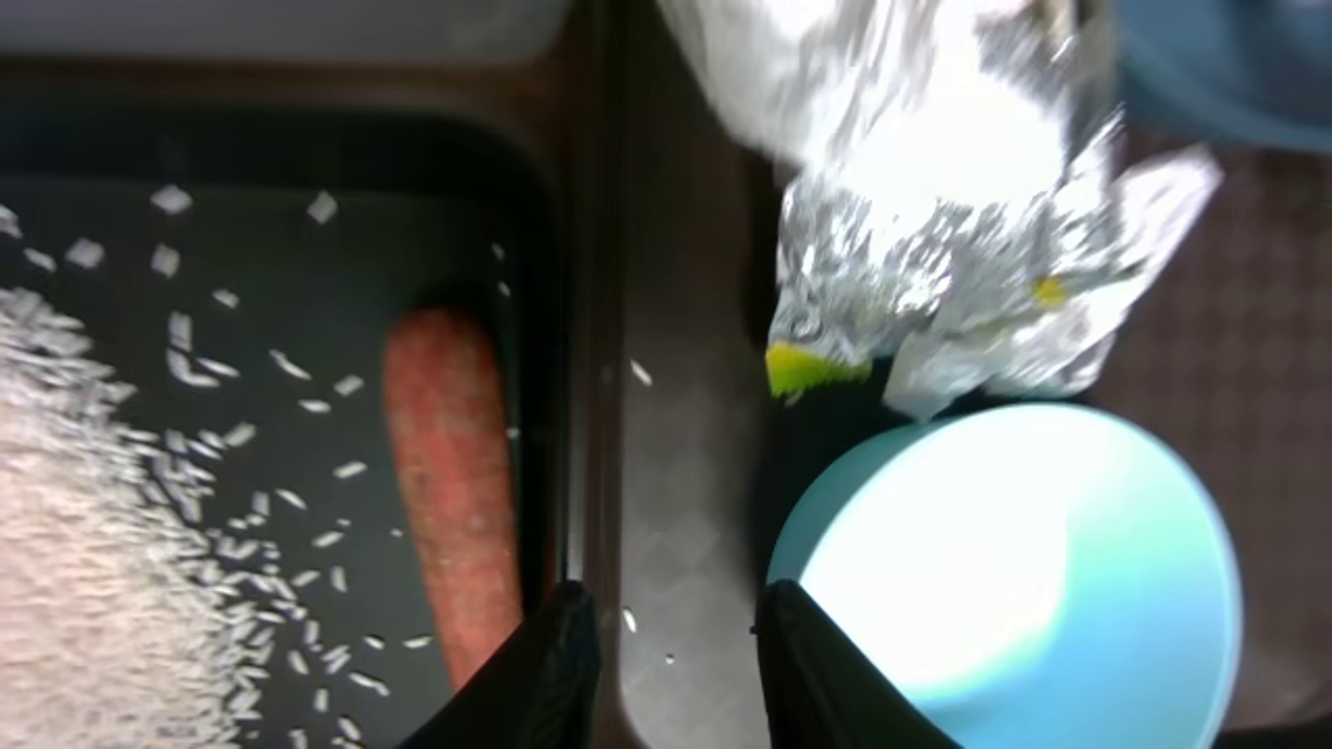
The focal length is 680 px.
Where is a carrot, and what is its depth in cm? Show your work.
Location: (442, 371)
Edge pixels: (407, 504), (510, 490)
Apparent size = sqrt((510 - 407)**2 + (504 - 490)**2) = 104 px
Physical size ~ 2.3 cm
Distance = focal length * physical size / apparent size = 680 * 2.3 / 104 = 15.0 cm
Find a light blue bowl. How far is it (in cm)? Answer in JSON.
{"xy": [1006, 541], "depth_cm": 19.5}
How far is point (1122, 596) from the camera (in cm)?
19.0
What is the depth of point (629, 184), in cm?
17.7
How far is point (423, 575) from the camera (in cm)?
16.0
